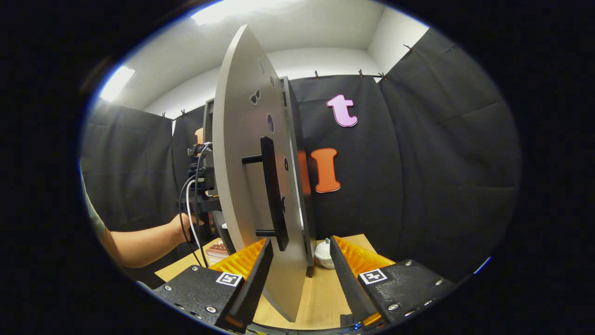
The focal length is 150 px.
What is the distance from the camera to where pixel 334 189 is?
0.737 meters

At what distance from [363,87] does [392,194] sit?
740 millimetres

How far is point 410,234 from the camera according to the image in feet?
2.018

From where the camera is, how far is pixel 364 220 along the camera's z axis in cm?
72.1

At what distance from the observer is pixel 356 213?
2.382 feet

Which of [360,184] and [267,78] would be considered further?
[360,184]

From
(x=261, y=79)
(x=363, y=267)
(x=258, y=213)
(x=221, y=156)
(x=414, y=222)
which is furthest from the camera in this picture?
(x=414, y=222)

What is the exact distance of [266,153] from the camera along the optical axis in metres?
0.133

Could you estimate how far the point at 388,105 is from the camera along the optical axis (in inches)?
28.25

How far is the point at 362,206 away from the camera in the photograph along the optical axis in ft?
2.370

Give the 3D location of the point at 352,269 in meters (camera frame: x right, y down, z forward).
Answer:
(0.037, 0.076, 0.077)

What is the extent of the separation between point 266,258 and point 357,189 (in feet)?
2.303

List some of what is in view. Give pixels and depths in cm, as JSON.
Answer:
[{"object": "door", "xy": [241, 154], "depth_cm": 14.2}]

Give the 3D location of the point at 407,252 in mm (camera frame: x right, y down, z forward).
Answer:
(674, 571, 601)

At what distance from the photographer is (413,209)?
62.0cm

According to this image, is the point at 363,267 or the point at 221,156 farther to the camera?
the point at 221,156

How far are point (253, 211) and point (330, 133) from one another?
0.680 metres

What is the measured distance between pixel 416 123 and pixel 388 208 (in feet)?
1.810
